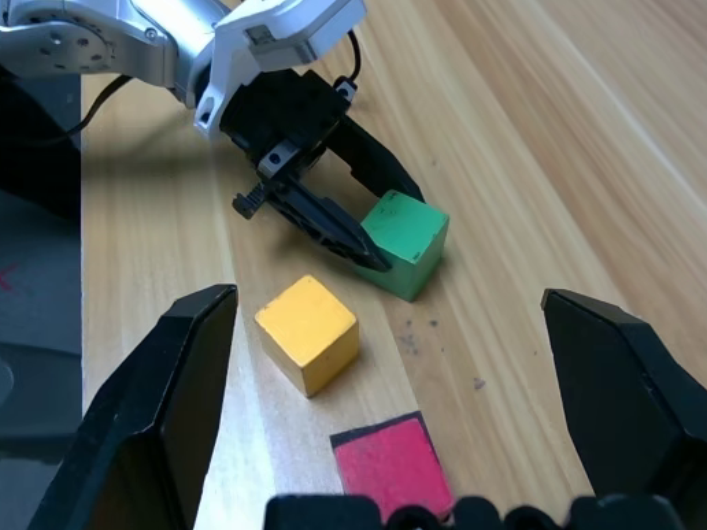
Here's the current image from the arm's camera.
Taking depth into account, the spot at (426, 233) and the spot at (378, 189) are 5 centimetres apart.
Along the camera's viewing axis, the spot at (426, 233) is 30 centimetres out.
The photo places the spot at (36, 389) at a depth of 40 centimetres.
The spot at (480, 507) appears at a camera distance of 6 centimetres.
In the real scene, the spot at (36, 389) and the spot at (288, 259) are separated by 23 centimetres, point to point.
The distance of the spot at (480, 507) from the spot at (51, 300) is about 117 centimetres.
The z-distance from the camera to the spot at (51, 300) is 105 centimetres.
